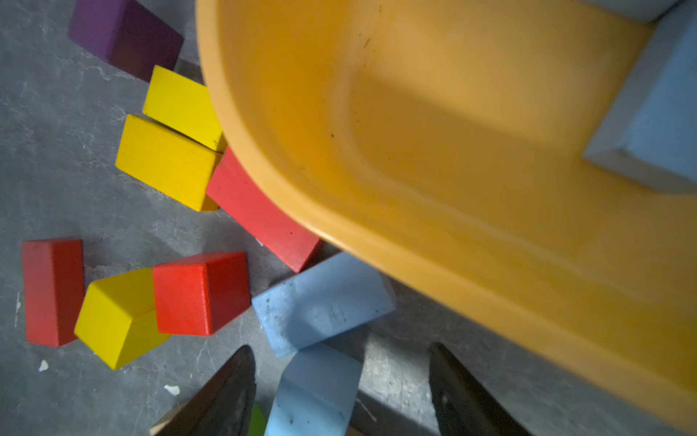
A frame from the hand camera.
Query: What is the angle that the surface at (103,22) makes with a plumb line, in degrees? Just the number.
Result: 89
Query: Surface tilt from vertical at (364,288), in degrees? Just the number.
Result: 89
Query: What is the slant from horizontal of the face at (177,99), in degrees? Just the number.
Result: 1
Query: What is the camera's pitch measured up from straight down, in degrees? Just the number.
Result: 13
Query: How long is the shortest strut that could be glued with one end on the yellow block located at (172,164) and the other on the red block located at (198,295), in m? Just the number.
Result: 0.020
